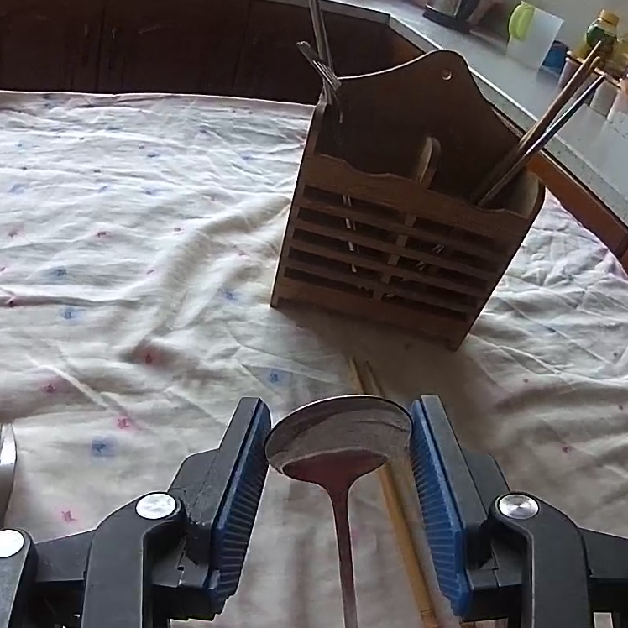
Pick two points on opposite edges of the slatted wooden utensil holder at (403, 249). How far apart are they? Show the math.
Actual span ≈ 18.7 cm
Edges: (398, 328), (429, 53)
Span in pixels = √((429 − 398)² + (328 − 53)²) = 277 px
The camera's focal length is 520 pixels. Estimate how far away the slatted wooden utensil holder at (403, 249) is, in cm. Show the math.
Distance = focal length × actual span / span in pixels = 520 × 18.7 / 277 = 35.1 cm
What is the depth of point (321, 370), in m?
0.320
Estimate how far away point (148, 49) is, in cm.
111.9
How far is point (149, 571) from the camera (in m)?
0.061
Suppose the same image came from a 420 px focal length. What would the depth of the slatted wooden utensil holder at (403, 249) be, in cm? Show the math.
Distance = focal length × actual span / span in pixels = 420 × 18.7 / 277 = 28.4 cm
